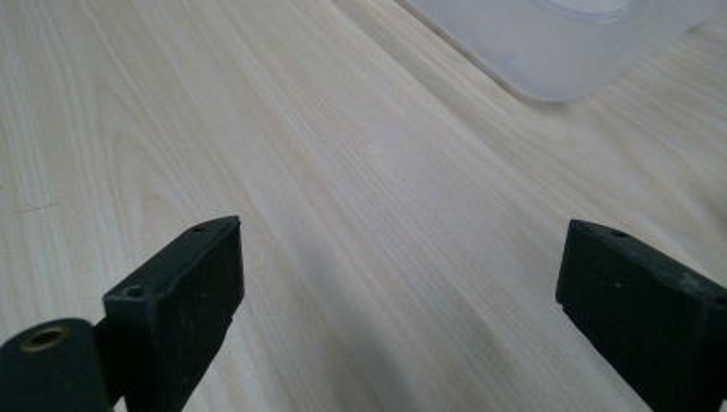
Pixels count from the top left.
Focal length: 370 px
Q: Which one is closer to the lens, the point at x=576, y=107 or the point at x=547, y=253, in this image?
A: point at x=547, y=253
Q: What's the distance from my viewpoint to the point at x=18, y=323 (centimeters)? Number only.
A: 14
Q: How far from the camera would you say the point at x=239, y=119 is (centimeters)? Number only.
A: 18
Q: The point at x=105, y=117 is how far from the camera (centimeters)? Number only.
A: 19
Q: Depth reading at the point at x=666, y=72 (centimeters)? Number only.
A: 18
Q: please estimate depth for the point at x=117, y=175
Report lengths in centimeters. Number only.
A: 17
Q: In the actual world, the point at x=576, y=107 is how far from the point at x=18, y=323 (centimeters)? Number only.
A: 25
